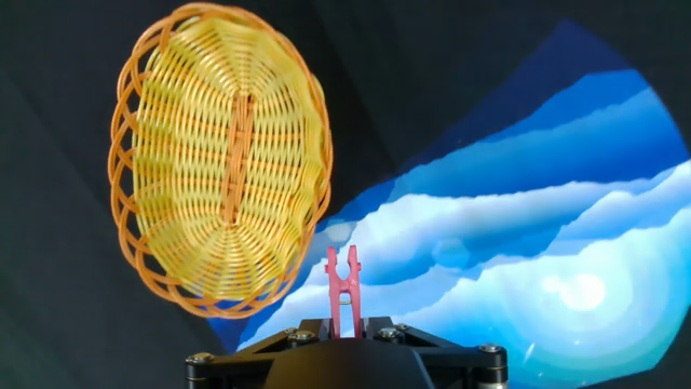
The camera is 12.5 inches above the table.
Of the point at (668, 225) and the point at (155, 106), the point at (155, 106) is higher.
